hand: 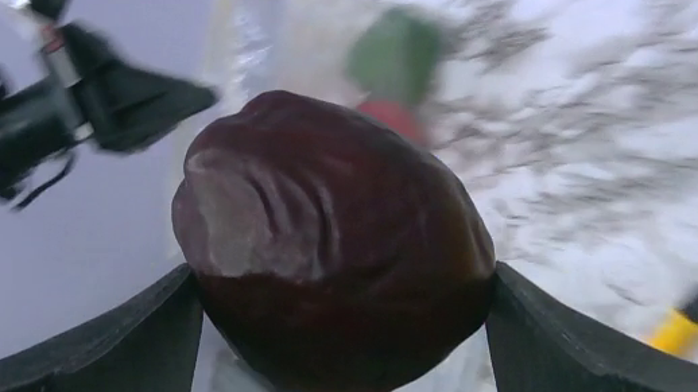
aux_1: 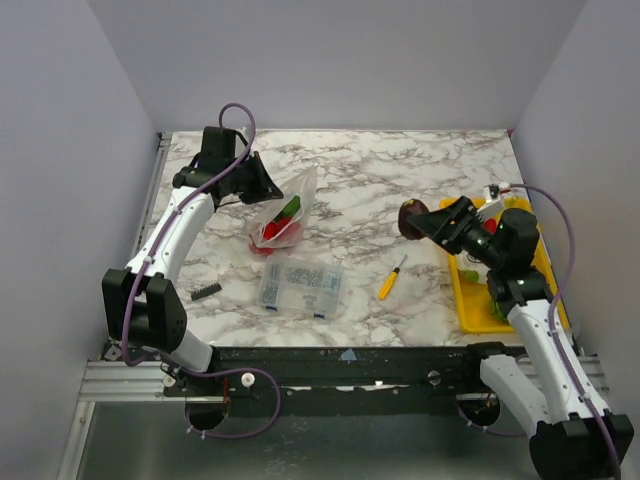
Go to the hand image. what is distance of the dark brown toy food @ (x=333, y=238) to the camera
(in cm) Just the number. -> 11.2
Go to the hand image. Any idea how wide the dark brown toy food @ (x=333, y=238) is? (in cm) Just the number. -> 6.6
